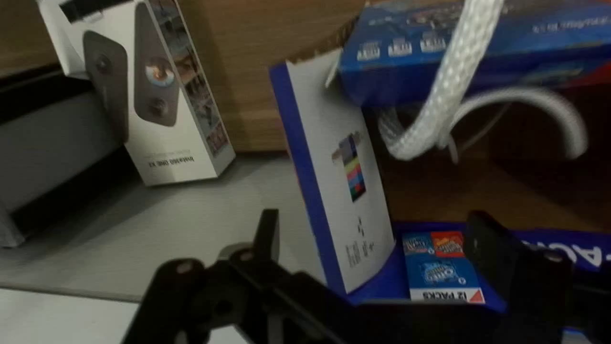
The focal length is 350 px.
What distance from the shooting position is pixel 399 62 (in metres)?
0.149

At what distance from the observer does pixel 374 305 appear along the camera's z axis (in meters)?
0.096

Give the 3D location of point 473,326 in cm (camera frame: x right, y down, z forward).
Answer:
(4.1, 3.8, 8.7)

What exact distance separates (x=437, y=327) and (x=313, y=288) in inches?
1.27

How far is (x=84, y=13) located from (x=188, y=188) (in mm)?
217

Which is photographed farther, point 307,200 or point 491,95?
point 307,200

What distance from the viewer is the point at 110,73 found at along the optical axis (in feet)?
1.271

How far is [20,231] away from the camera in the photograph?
13.17 inches

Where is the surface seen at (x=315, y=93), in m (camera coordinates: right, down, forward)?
(0.004, -0.042, 0.183)

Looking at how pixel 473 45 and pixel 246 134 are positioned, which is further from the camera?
pixel 246 134

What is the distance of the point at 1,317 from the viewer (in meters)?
0.295

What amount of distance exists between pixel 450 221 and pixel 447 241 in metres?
0.026

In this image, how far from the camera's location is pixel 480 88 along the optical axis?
15.9 cm

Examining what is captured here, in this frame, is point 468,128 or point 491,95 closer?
point 491,95

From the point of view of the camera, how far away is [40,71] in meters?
0.366

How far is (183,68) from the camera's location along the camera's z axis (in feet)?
1.268

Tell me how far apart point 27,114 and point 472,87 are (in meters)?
0.399
